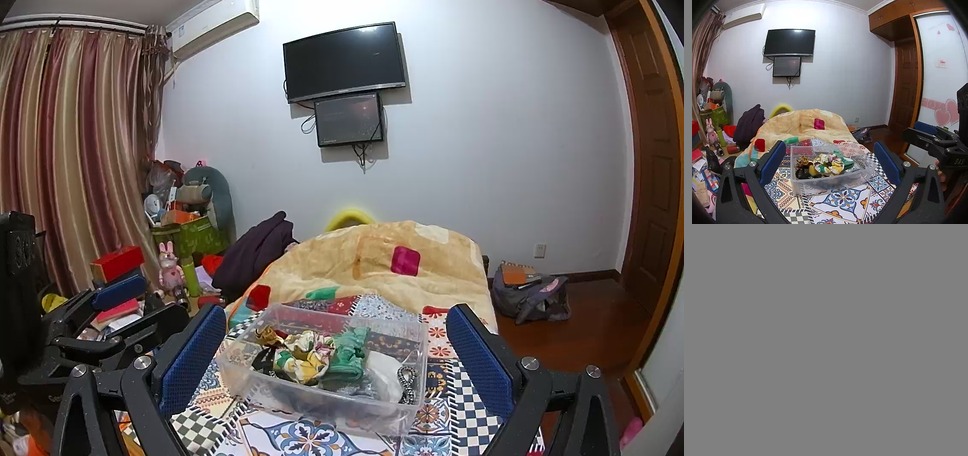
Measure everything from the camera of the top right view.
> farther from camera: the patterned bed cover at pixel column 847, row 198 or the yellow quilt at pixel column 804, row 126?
The yellow quilt
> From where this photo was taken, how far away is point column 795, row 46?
121.7 centimetres
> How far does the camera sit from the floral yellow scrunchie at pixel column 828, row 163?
27.4 centimetres
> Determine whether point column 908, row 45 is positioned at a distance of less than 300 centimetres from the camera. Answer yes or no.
Yes
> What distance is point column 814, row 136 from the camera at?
65.9 centimetres
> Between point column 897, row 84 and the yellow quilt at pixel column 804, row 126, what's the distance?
208.2 centimetres
